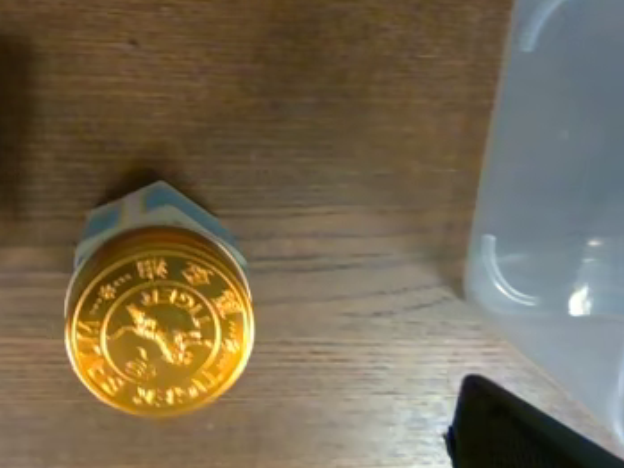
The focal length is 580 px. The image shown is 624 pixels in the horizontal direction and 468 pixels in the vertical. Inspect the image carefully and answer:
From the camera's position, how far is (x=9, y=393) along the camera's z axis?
16.2cm

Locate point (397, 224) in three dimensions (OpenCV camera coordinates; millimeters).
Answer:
(25, -3, 182)

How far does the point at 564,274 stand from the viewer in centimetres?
20.3

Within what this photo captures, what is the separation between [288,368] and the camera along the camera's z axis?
18.5 centimetres

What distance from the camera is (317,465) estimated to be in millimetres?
199

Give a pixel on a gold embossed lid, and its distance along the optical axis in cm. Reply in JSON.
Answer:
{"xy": [158, 325], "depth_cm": 11.4}

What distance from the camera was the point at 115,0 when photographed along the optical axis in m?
0.141

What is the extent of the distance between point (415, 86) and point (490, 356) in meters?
0.094

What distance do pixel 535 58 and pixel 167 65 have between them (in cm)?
10.7

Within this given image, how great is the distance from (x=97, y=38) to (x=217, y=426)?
12.2 centimetres

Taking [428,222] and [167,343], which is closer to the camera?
[167,343]

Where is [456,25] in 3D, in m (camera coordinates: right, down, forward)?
(0.040, -0.059, 0.170)

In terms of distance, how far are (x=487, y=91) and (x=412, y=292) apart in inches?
2.53

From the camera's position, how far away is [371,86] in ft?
0.548

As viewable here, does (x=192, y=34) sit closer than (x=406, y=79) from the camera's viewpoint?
Yes

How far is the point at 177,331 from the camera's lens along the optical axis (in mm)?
115

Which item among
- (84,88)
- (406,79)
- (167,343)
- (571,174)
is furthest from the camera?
(571,174)

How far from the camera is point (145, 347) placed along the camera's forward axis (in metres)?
0.115
